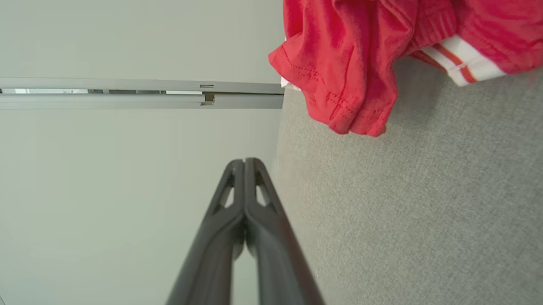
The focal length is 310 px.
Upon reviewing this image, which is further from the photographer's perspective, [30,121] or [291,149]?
[30,121]

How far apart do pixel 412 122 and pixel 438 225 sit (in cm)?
6.7

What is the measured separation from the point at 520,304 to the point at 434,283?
0.162 ft

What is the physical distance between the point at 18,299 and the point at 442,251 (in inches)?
53.06

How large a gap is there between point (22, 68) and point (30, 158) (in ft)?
0.780

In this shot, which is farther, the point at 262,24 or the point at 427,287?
the point at 262,24

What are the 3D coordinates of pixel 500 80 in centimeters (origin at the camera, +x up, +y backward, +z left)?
(3.5, -16.0, -11.2)

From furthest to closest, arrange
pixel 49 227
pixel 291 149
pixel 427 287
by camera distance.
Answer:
1. pixel 49 227
2. pixel 291 149
3. pixel 427 287

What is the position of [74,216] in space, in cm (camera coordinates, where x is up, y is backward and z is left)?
(-19.4, -85.5, 58.7)

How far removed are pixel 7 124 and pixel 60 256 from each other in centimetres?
48.5

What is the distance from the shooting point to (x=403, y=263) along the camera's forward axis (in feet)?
0.756

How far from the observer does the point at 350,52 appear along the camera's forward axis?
0.583 feet

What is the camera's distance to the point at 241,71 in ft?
2.561

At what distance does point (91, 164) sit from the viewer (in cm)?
77.9

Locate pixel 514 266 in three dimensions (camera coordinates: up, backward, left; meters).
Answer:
(-0.056, -0.164, -0.120)

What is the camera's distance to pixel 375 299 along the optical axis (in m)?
0.259

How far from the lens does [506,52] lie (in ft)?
0.466

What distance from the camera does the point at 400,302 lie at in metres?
0.235

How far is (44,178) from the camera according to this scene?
76.1cm

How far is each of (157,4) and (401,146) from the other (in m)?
0.633

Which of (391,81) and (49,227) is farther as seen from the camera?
(49,227)

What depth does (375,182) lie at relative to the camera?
25.2 centimetres

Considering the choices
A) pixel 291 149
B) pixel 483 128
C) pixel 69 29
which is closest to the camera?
pixel 483 128
